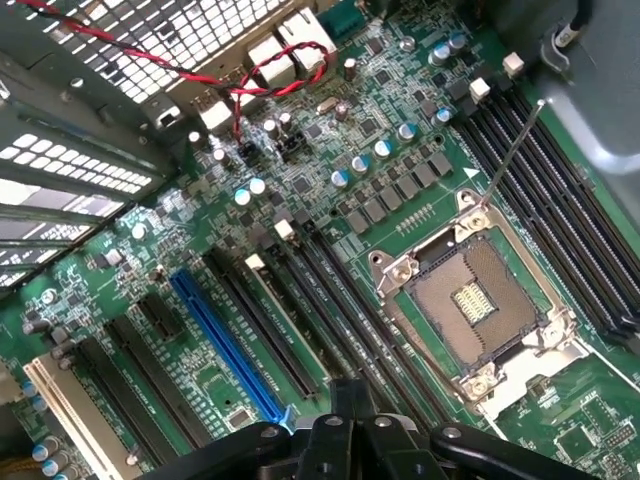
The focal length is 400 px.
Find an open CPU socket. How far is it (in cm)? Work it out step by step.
Position in the image: (475, 300)
Endpoints: (428, 238), (530, 384)
Size in the image = √((530 - 428)² + (384 - 238)²) = 178 px
Real size ≈ 8.8 cm
Depth = focal length × real size / size in the image = 400 × 8.8 / 178 = 19.8 cm
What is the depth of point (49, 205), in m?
0.16
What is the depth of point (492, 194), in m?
0.20
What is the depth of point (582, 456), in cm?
20.3
